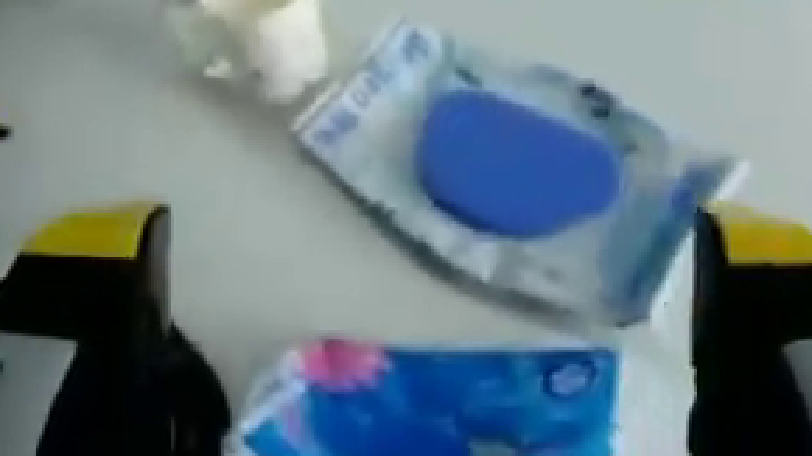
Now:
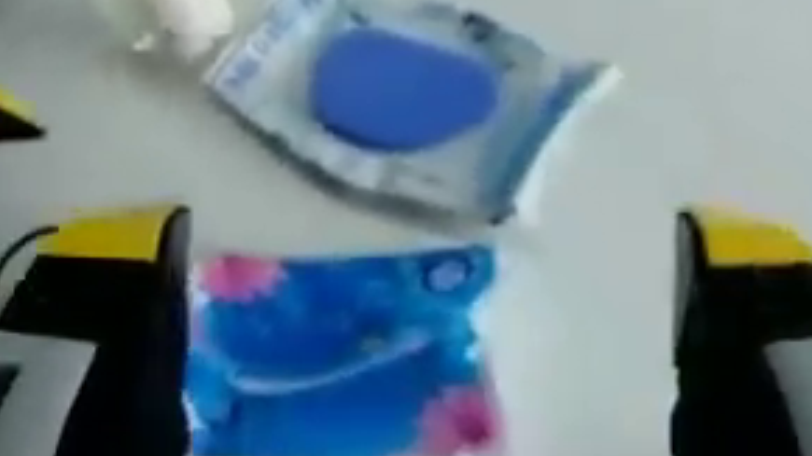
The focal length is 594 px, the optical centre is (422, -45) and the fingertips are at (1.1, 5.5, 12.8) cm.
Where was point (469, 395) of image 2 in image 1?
out of view
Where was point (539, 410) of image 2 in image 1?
out of view
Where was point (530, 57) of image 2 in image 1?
[654, 142]
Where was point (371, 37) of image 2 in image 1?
[481, 100]
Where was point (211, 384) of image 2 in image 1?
out of view
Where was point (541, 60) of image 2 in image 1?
[666, 147]
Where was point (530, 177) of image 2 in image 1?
[659, 281]
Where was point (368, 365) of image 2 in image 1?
out of view
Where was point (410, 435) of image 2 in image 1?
out of view
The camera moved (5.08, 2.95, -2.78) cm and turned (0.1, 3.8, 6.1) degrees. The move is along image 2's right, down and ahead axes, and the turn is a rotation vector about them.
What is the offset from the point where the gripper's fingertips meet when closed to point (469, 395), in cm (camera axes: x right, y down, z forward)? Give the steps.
Match in image 1: out of view, so can't triangulate
Depth ≈ 16.5 cm
Right of the camera ≈ 1.6 cm
Down from the camera ≈ 15.4 cm
From the fingertips = (right, down, depth) − fingertips = (1.6, 15.4, 16.5) − (1.1, 5.5, 12.8) = (0.5, 9.9, 3.7) cm
Would the fingertips close on that exact spot? no
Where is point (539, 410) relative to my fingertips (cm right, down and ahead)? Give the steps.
Match in image 1: out of view, so can't triangulate
Depth ≈ 16.3 cm
Right of the camera ≈ 4.2 cm
Down from the camera ≈ 16.3 cm
From the fingertips = (right, down, depth) − fingertips = (4.2, 16.3, 16.3) − (1.1, 5.5, 12.8) = (3.1, 10.8, 3.5) cm
Would the fingertips close on that exact spot? no
